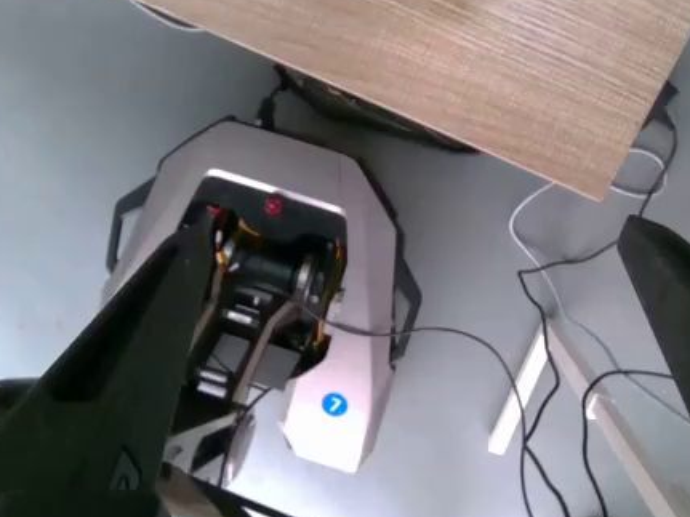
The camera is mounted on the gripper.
<question>Let me know the depth of point column 602, row 250.
A) 56 cm B) 110 cm</question>
<answer>B</answer>
<question>How far is point column 26, row 144 from where the picture was taken?
A) 61 cm B) 231 cm C) 119 cm D) 32 cm</question>
<answer>C</answer>
<question>is point column 264, row 218 nearer to camera compared to point column 468, row 428
A) Yes B) No</question>
<answer>A</answer>
